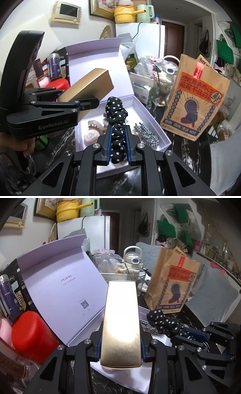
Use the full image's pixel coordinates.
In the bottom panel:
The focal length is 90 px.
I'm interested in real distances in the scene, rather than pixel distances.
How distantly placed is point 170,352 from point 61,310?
22.6 cm

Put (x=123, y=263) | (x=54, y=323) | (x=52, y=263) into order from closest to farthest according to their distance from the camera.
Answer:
(x=54, y=323) → (x=52, y=263) → (x=123, y=263)

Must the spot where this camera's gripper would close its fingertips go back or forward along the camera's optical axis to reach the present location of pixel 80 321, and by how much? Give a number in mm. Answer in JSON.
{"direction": "forward", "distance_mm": 87}

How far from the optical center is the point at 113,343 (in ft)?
0.248

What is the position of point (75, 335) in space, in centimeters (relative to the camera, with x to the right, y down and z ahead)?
(-11.0, 8.7, 20.0)

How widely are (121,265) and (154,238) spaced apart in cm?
164.0

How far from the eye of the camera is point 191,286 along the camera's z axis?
269 millimetres

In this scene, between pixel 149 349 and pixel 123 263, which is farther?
pixel 123 263

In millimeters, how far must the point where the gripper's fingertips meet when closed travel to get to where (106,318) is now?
46

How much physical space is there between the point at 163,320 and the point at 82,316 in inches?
7.55

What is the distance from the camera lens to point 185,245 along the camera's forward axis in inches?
64.35

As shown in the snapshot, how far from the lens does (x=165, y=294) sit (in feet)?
0.911

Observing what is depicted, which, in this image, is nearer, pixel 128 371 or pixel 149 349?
pixel 149 349

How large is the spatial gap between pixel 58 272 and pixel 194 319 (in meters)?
0.550

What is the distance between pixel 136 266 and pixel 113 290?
358mm

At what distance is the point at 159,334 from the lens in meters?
0.270

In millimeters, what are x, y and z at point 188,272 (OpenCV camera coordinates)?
(222, -87, 230)

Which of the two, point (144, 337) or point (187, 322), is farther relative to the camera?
point (187, 322)

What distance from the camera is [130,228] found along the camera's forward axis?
7.884ft

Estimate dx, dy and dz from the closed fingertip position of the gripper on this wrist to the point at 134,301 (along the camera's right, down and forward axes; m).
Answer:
(0.016, -0.033, -0.031)

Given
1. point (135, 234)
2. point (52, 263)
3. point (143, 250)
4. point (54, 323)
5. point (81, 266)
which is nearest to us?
point (54, 323)

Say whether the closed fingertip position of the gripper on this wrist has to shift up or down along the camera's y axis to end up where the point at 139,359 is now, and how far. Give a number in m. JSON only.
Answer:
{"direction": "down", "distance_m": 0.017}

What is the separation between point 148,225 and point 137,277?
6.398 ft

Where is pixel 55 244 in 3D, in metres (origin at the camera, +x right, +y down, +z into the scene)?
(-0.171, -0.145, 0.165)

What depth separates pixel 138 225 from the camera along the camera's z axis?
2074 mm

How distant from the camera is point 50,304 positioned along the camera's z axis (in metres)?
0.174

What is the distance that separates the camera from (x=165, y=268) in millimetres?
226
